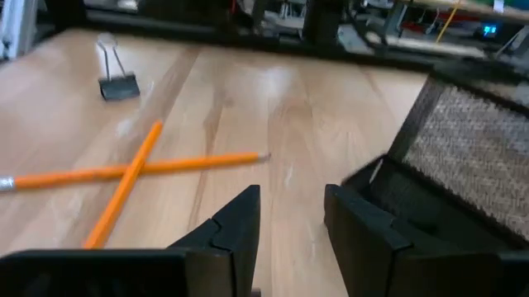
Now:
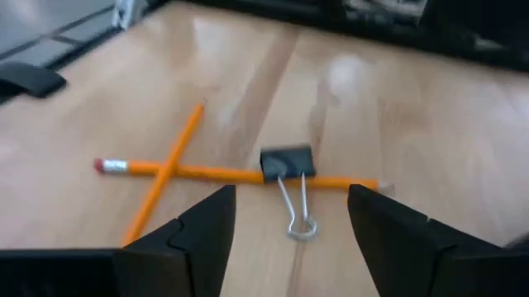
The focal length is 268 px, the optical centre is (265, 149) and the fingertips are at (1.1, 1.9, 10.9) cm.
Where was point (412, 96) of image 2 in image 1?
[298, 93]
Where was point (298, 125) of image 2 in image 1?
[194, 126]
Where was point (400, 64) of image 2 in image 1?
[289, 69]
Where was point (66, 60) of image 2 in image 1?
out of view
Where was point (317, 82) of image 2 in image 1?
[214, 91]
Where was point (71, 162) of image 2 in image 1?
out of view
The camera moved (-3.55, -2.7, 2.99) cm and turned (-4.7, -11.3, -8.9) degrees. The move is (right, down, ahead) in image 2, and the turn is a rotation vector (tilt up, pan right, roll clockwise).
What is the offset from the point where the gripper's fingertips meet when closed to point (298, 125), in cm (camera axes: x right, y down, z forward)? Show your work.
In image 1: (194, 126)
Lens distortion: small
Corrected for the turn = (194, 126) rotated by (4.7, 11.3, 8.9) degrees = (254, 98)
Shift in x = 254 - 298 = -44 px
Pixels from centre = 254 - 265 = -11 px
Depth = (focal length · move right - pixels from centre · move ahead) / shift = (268 · (-3.55) - (-11) · 2.99) / (-44) = (-951.4 - (-32.89)) / (-44) = -918.51 / (-44) = 20.9 cm
Right of the camera = (x - centre x) · depth / focal length = (298 - 265) · 20.9 / 268 = 2.6 cm
Down from the camera = (y - centre y) · depth / focal length = (125 - 149) · 20.9 / 268 = -1.9 cm
From the fingertips = (right, down, depth) - fingertips = (2.6, -1.9, 20.9) - (1.1, 1.9, 10.9) = (1.5, -3.8, 10.0) cm
Between the fingers? no
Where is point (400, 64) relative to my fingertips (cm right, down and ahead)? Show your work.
In image 1: (289, 69)
Lens distortion: small
Corrected for the turn = (289, 69) rotated by (4.7, 11.3, 8.9) degrees = (360, 50)
Shift in x = 360 - 400 = -40 px
Pixels from centre = 360 - 265 = 95 px
Depth = (focal length · move right - pixels from centre · move ahead) / shift = (268 · (-3.55) - 95 · 2.99) / (-40) = (-951.4 - 284.05) / (-40) = -1235.45 / (-40) = 30.9 cm
Right of the camera = (x - centre x) · depth / focal length = (400 - 265) · 30.9 / 268 = 15.6 cm
Down from the camera = (y - centre y) · depth / focal length = (64 - 149) · 30.9 / 268 = -9.8 cm
From the fingertips = (right, down, depth) - fingertips = (15.6, -9.8, 30.9) - (1.1, 1.9, 10.9) = (14.5, -11.7, 20.0) cm
Between the fingers? no
